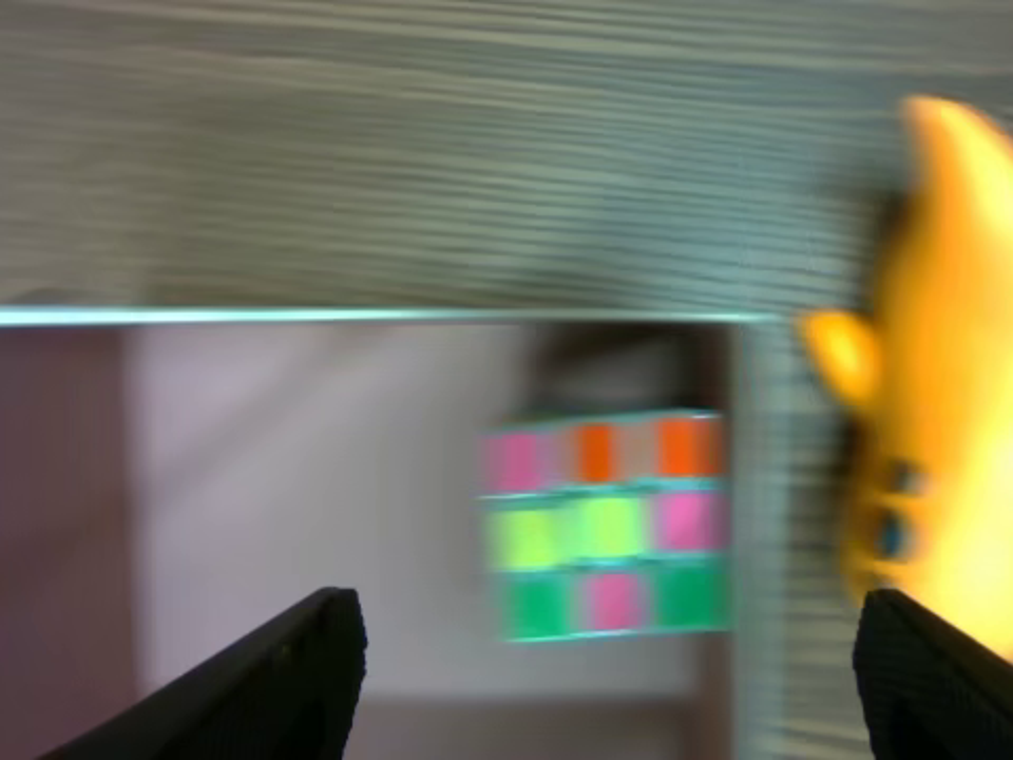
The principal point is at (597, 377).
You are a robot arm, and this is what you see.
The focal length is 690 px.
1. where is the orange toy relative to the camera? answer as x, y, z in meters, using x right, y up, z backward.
0.098, 0.002, -0.163
